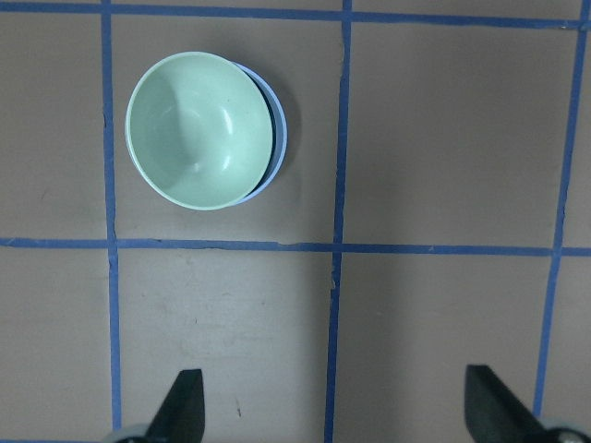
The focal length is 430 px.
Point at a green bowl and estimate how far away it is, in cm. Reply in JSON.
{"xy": [199, 128], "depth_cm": 43.2}
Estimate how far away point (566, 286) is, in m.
0.48
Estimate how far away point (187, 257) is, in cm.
46.3
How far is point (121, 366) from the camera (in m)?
0.48
